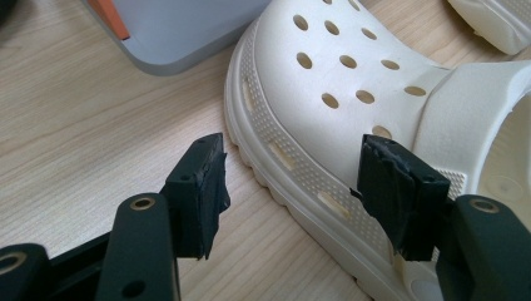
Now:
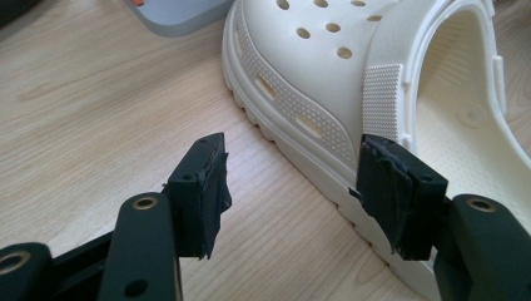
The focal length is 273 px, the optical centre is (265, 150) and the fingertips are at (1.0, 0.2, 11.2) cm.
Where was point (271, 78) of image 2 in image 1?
[289, 148]
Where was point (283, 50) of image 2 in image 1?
[306, 120]
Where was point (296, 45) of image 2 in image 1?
[322, 116]
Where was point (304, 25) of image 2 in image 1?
[331, 91]
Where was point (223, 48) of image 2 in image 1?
[227, 97]
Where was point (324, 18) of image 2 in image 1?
[355, 83]
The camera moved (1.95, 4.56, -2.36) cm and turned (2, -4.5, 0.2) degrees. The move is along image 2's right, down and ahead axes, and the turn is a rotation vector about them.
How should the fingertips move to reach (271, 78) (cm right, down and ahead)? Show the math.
Match in image 1: (289, 148)
Lens distortion: small
Without the rotation = (289, 148) rotated by (-2, 4.5, -0.2) degrees = (311, 157)
Parallax in y = 157 - 78 = 79 px
Pixels from centre = 157 - 150 = 7 px
Depth = (focal length × move down - pixels from centre × move ahead) / parallax = (273 × 4.56 - 7 × (-2.36)) / 79 = (1244.88 - (-16.52)) / 79 = 1261.4 / 79 = 16.0 cm
Right of the camera = (x - centre x) × depth / focal length = (271 - 265) × 16.0 / 273 = 0.4 cm
Down from the camera = (y - centre y) × depth / focal length = (78 - 150) × 16.0 / 273 = -4.2 cm
From the fingertips = (right, down, depth) - fingertips = (0.4, -4.2, 16.0) - (1.0, 0.2, 11.2) = (-0.6, -4.4, 4.8) cm
If I closed now, would that point be between the fingertips? no
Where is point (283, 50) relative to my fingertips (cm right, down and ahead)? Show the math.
Match in image 1: (306, 120)
Lens distortion: small
Without the rotation = (306, 120) rotated by (-2, 4.5, -0.2) degrees = (328, 129)
Parallax in y = 129 - 50 = 79 px
Pixels from centre = 129 - 150 = -21 px
Depth = (focal length × move down - pixels from centre × move ahead) / parallax = (273 × 4.56 - (-21) × (-2.36)) / 79 = (1244.88 - 49.56) / 79 = 1195.32 / 79 = 15.1 cm
Right of the camera = (x - centre x) × depth / focal length = (283 - 265) × 15.1 / 273 = 1.0 cm
Down from the camera = (y - centre y) × depth / focal length = (50 - 150) × 15.1 / 273 = -5.5 cm
From the fingertips = (right, down, depth) - fingertips = (1.0, -5.5, 15.1) - (1.0, 0.2, 11.2) = (0.0, -5.7, 3.9) cm
If I closed now, would that point be between the fingertips? no
